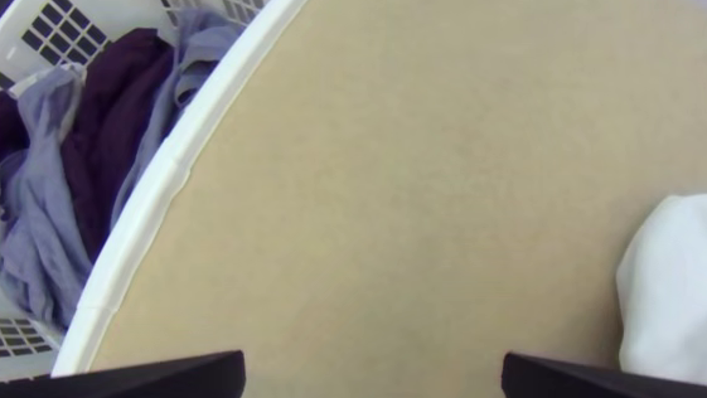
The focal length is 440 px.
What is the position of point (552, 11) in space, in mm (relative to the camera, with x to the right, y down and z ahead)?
(144, -143, 278)

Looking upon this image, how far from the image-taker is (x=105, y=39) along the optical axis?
0.522 m

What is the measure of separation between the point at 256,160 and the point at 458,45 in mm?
151

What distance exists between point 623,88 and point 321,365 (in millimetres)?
267

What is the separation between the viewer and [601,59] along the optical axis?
0.860 feet

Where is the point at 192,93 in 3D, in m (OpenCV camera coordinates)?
(-0.156, -0.105, 0.394)

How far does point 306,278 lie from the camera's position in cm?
23.6

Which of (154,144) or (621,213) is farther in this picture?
(154,144)

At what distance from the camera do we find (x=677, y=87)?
251mm

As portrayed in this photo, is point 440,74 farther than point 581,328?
Yes

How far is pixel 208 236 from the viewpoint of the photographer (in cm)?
25.0

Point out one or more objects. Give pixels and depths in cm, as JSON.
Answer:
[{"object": "white basket", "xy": [156, 207], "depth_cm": 24.9}]

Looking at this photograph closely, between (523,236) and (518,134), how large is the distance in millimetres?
64

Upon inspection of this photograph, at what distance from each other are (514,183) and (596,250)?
0.207 feet

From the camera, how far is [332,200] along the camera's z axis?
0.815 ft

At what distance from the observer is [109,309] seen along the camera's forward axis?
0.777ft

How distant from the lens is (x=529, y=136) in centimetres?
24.9

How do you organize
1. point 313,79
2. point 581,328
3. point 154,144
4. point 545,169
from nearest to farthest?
point 581,328 < point 545,169 < point 313,79 < point 154,144
